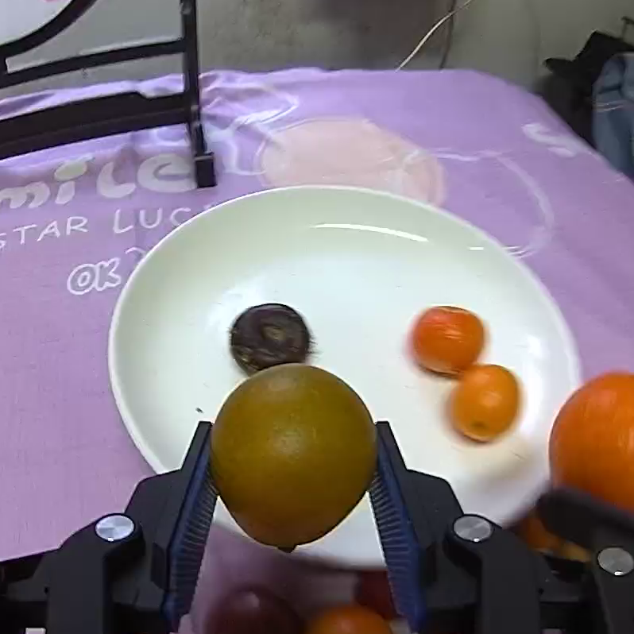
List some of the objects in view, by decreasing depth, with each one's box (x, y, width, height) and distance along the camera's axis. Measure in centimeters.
white plate: [109, 186, 471, 380], 32.2 cm
dark brown mushroom: [230, 303, 81, 71], 25.2 cm
red cherry tomato: [354, 571, 46, 49], 17.4 cm

